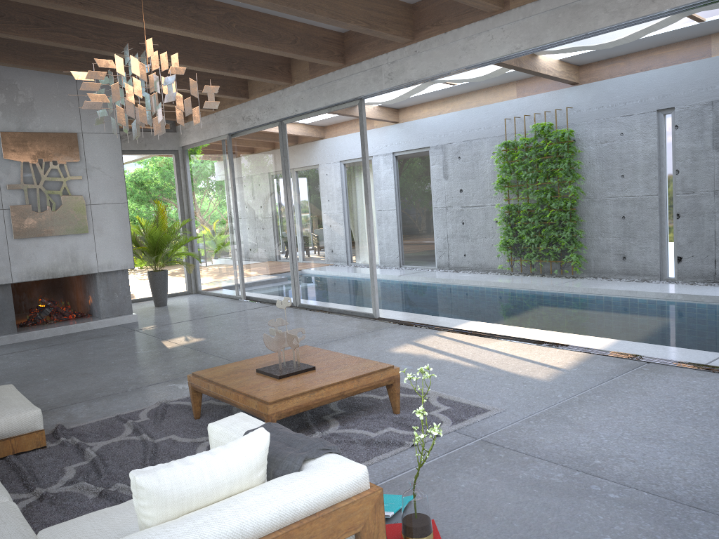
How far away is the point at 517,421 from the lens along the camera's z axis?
13.2 feet

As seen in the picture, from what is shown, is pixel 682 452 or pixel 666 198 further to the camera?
pixel 666 198

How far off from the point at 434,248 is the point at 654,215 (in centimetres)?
454

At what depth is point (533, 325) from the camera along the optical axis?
714cm

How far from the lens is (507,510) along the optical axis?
2.89 meters

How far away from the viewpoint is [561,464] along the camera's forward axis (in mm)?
3334

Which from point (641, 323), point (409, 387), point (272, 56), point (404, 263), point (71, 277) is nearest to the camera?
point (409, 387)

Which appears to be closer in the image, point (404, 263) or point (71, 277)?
point (71, 277)

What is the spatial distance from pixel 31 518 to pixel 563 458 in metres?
2.79

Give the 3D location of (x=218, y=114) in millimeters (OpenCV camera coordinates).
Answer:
(-2288, -2528, 10121)

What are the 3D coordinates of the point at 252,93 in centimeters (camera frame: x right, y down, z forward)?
(-159, -261, 924)

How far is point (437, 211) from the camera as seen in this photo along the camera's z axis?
12.5 m

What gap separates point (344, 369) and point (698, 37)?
24.4 ft

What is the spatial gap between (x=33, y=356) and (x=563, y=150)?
26.5 feet

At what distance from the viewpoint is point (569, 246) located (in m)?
10.0

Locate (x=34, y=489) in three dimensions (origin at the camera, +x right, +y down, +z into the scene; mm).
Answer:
(-1794, 1216, 3440)

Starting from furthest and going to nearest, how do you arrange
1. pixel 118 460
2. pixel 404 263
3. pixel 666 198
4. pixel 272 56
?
pixel 404 263 → pixel 666 198 → pixel 272 56 → pixel 118 460

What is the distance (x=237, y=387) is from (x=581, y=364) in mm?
2894

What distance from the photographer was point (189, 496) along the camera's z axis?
202 centimetres

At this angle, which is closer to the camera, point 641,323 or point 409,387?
point 409,387

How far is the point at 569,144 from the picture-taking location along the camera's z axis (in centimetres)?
989

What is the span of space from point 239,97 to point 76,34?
286 cm

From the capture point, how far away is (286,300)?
167 inches
